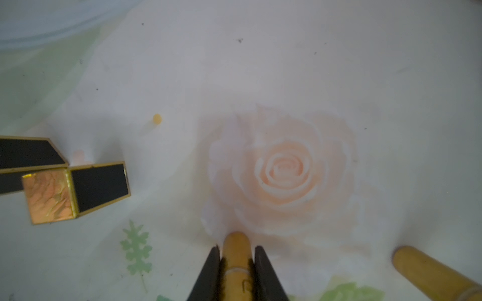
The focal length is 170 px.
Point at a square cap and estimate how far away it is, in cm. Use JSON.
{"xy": [76, 193], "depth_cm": 8.0}
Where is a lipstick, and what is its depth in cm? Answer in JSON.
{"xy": [236, 242], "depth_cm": 10.1}
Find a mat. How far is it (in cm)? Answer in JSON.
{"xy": [339, 65], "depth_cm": 10.3}
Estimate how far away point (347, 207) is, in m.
0.108
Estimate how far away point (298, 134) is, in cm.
10.6
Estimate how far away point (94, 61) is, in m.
0.110
